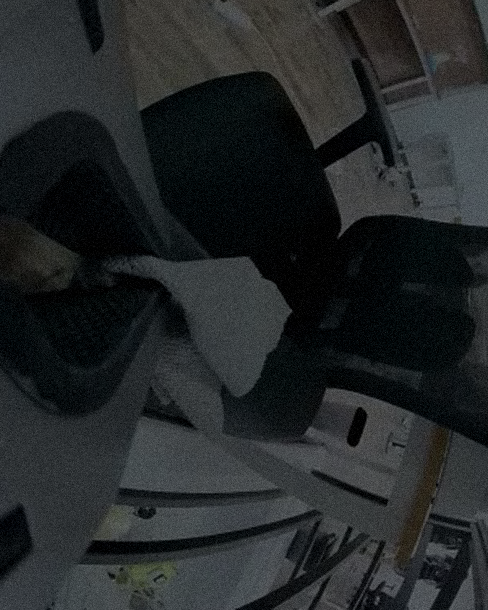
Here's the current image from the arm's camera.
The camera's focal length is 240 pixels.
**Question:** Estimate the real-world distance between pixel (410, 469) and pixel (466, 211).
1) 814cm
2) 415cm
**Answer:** 2

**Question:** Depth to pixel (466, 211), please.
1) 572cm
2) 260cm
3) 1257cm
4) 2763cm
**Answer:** 2

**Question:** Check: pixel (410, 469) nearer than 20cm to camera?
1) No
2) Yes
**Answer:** 1

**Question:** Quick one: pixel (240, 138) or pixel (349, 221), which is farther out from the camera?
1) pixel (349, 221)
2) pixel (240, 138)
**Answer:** 1

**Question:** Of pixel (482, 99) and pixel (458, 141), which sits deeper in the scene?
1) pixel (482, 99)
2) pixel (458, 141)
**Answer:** 2

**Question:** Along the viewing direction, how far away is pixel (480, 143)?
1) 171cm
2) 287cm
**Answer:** 1

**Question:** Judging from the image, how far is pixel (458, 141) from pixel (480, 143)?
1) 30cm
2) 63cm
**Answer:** 1

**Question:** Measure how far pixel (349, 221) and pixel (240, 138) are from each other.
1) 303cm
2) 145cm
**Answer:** 2

